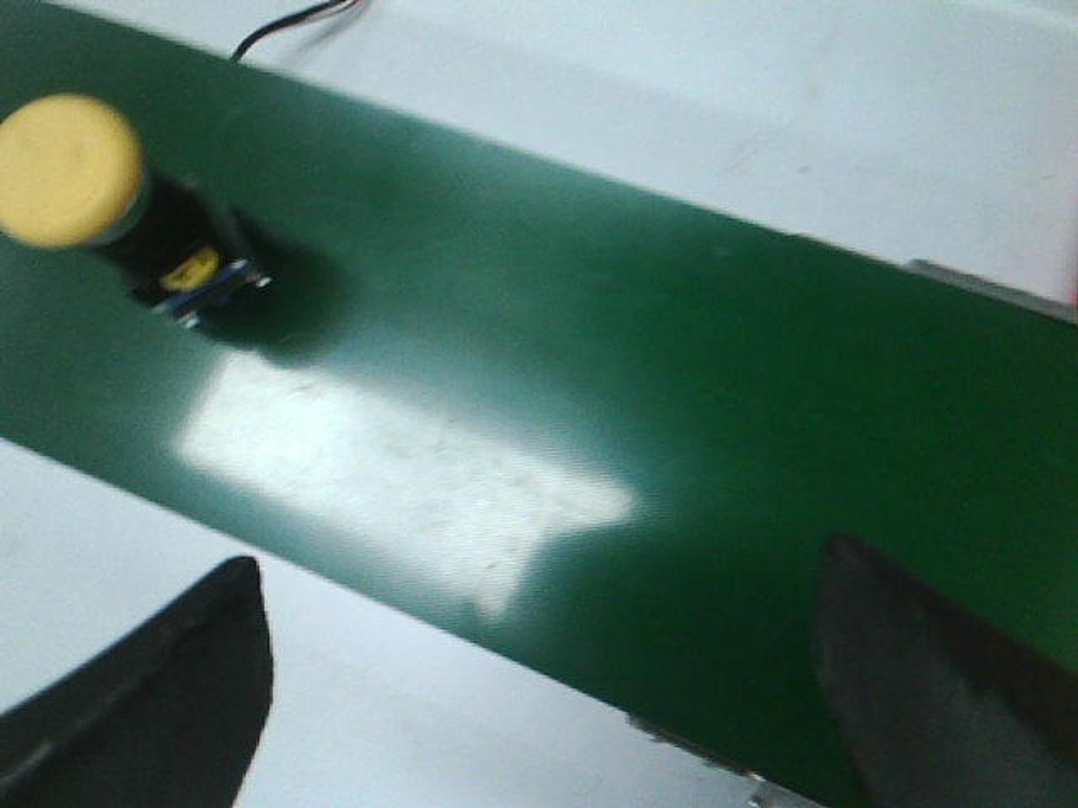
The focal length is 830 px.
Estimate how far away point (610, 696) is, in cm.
22.6
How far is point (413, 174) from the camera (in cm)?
26.2
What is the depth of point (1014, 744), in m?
0.071
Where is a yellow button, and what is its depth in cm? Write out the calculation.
Location: (69, 150)
Edge pixels: (71, 95), (71, 244)
Apparent size = 244 − 95 = 149 px
True size ≈ 3.4 cm
Depth = focal length × true size ÷ apparent size = 830 × 3.4 ÷ 149 = 18.9 cm
